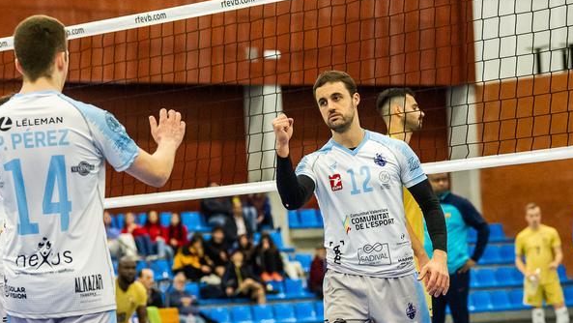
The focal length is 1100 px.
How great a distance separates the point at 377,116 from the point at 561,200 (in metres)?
6.75

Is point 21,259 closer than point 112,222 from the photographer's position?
Yes

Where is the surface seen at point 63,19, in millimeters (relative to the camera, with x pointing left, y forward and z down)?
(4500, 22495, -2855)

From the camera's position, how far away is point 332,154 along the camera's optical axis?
6.39 m

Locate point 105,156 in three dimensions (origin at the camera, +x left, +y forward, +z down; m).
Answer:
(0.75, 4.62, -0.02)

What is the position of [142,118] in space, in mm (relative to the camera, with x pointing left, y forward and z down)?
(2795, 21572, -834)

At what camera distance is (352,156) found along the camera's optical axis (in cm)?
632

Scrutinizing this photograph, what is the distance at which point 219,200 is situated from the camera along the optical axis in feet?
74.2

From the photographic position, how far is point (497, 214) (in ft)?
87.3

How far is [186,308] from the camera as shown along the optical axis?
16.8 m

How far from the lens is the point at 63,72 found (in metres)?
4.70

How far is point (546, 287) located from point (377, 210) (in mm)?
10507

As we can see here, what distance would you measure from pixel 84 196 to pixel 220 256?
16.7 m

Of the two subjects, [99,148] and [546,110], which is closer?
[99,148]

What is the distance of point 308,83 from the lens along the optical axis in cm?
2353

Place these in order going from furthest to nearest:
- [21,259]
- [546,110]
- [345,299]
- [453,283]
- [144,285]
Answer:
[546,110], [144,285], [453,283], [345,299], [21,259]

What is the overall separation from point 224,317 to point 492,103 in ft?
25.3

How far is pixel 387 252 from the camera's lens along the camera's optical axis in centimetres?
615

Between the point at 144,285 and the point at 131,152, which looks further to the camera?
the point at 144,285

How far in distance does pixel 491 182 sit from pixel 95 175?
22.9 meters

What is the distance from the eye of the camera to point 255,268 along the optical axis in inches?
853

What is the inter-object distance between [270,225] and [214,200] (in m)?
1.60

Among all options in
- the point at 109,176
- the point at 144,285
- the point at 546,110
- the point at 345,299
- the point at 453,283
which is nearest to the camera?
the point at 345,299
